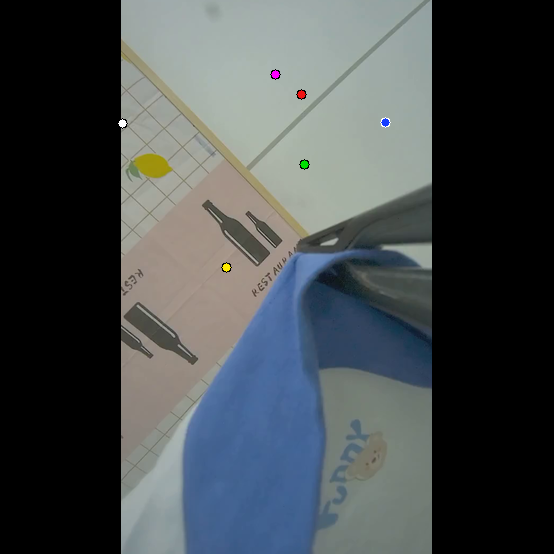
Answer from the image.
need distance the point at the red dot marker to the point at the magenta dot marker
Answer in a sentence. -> I get 7.4 centimetres.
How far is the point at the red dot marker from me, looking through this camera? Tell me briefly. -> About 54.7 centimetres.
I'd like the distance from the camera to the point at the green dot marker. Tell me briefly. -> Estimated at 55.5 centimetres.
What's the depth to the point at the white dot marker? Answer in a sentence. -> Its depth is about 47.7 centimetres.
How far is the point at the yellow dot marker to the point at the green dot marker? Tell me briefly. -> Straight line: 28.5 centimetres.
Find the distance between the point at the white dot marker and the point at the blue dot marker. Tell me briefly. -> roughly 54.2 centimetres
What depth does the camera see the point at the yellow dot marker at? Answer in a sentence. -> It's 59.9 centimetres away.
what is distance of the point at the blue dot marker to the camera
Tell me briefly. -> Approximately 56.1 centimetres.
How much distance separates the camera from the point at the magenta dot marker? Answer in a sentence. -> The point at the magenta dot marker sits about 54.8 centimetres away.
